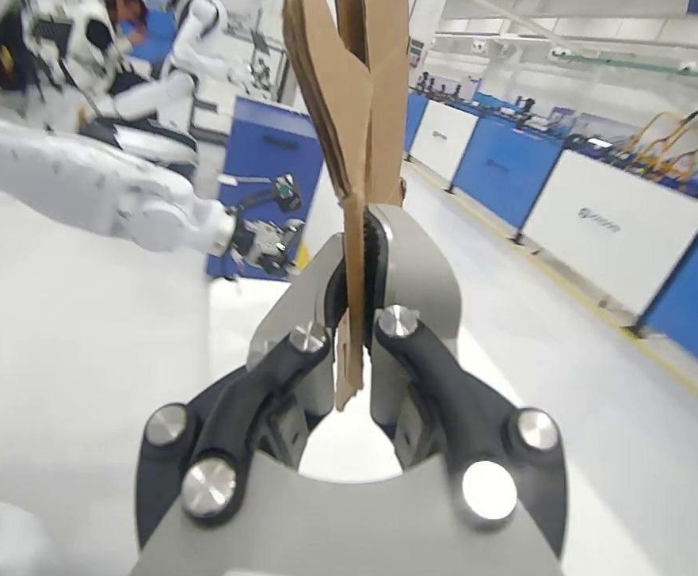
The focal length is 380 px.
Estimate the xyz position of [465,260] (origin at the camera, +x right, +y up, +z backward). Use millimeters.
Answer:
(1110, 270, -3556)

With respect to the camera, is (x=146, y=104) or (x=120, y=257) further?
(x=146, y=104)

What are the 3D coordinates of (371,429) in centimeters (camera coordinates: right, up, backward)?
(3.9, -21.7, -63.1)

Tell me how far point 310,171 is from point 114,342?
3.336ft

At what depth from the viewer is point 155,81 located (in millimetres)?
2330

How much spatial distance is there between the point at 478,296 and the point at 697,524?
167.1 centimetres

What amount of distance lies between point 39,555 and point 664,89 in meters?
5.811

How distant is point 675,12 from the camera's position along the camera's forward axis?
3832mm

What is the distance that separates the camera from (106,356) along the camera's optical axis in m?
1.337

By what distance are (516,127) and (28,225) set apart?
15.337 ft

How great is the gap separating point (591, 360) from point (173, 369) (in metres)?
2.605

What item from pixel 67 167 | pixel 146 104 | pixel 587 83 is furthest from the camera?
pixel 587 83

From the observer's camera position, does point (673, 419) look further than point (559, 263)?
No

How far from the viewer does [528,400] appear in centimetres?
208.6

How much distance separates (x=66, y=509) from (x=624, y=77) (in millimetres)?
6087

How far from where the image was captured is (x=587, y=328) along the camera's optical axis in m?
3.110

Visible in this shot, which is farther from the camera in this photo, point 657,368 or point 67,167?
point 657,368

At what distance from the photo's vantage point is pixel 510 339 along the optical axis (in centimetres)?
257.4

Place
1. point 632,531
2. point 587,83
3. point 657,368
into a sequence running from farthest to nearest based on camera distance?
point 587,83 → point 657,368 → point 632,531

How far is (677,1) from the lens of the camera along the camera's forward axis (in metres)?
3.797

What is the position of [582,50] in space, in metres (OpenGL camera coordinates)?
(3.226, 3.216, -4.726)

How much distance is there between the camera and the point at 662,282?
2981 mm

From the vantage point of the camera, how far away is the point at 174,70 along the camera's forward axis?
7.265ft
